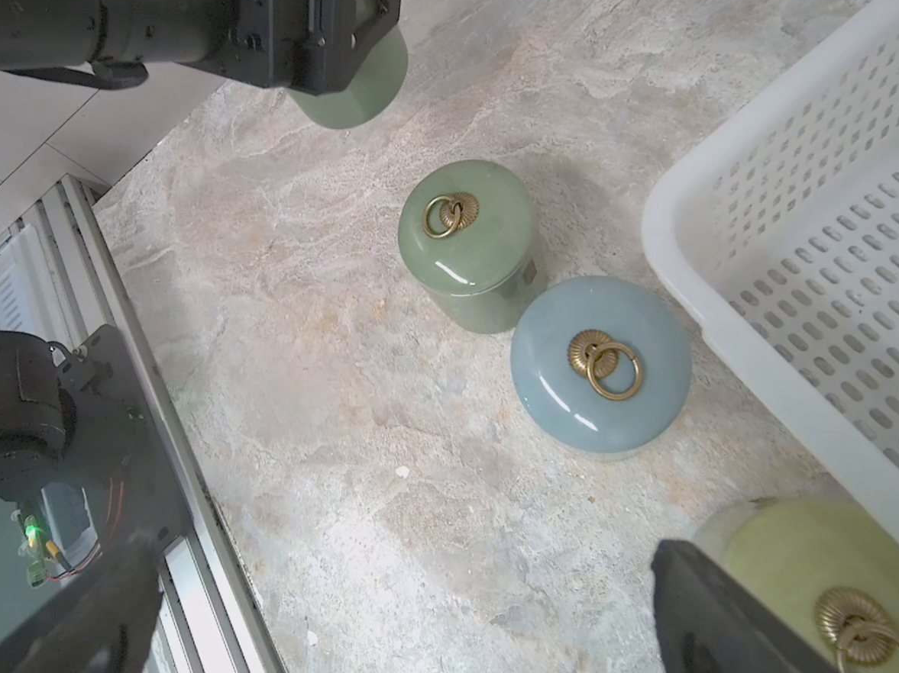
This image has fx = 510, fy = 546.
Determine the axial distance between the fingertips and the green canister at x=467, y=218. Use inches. 8.1
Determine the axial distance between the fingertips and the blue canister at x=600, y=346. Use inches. 5.2
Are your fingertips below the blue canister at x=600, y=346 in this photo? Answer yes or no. yes
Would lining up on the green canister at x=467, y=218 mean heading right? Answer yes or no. yes
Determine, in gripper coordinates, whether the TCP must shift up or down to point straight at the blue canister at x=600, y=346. down
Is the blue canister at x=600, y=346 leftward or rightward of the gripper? right
